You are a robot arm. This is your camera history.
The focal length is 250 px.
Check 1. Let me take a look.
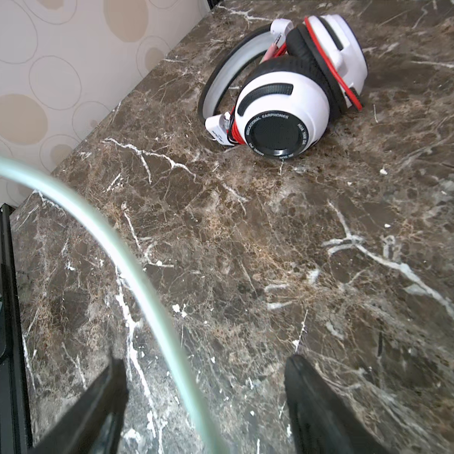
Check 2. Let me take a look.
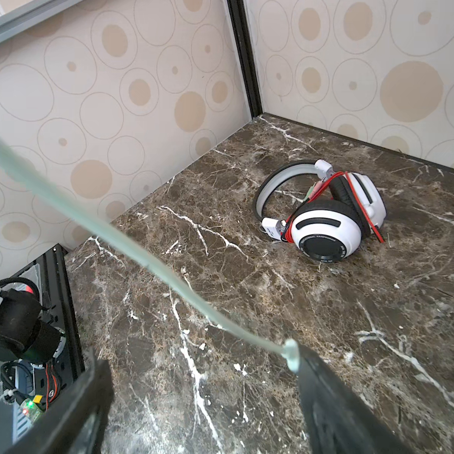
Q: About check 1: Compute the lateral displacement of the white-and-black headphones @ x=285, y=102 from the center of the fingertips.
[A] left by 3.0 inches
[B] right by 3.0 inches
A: [B]
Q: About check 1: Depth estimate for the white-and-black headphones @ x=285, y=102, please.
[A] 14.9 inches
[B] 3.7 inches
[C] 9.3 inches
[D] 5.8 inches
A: [C]
